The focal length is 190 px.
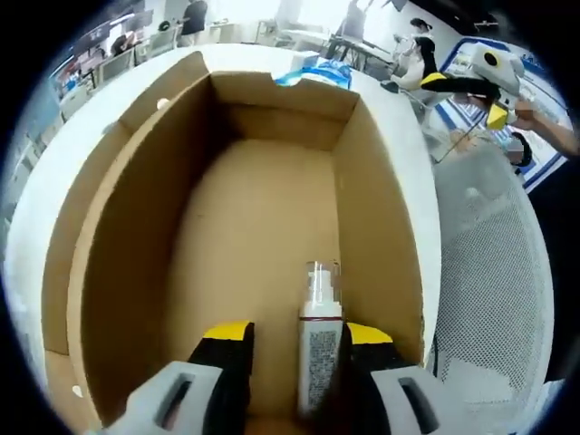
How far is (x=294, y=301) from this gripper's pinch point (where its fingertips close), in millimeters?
23

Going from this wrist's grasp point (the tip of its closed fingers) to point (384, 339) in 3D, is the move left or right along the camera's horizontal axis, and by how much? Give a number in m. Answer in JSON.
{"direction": "right", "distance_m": 0.047}

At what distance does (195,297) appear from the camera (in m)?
0.130

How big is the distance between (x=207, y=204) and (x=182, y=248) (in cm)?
4.8

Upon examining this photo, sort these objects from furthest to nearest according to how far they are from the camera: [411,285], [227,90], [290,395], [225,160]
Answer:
[225,160]
[227,90]
[290,395]
[411,285]

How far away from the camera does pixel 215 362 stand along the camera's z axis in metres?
0.060

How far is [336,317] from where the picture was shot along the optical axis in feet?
0.341

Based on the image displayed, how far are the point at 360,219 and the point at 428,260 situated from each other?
13.0 centimetres

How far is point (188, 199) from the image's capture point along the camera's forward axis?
0.159 meters

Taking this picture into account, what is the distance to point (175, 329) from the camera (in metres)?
0.115

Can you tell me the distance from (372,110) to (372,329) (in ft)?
1.371

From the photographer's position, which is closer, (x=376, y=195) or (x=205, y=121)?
(x=376, y=195)

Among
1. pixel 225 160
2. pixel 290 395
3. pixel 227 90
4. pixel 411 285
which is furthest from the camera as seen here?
pixel 225 160

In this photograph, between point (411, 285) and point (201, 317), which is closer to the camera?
point (411, 285)

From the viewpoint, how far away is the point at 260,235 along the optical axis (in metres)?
0.161

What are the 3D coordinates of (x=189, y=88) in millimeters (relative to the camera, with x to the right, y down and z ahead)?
(-93, -126, 106)

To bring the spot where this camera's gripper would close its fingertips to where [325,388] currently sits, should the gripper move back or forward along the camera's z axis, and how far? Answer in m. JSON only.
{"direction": "back", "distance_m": 0.036}

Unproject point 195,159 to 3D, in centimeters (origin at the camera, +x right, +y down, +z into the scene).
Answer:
(-10.3, -7.7, 16.0)

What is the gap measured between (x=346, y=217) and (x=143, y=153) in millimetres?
169

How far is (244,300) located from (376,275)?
9.8cm

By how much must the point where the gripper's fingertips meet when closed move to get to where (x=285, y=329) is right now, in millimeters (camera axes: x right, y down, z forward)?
(-8, 22, 11)

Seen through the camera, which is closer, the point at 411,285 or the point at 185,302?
the point at 411,285

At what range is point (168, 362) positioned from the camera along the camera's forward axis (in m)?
0.101

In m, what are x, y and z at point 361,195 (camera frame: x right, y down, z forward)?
(0.049, -0.032, 0.143)

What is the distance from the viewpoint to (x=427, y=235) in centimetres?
21.0

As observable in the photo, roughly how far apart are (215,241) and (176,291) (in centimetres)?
5.5

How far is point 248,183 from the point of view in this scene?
179 mm
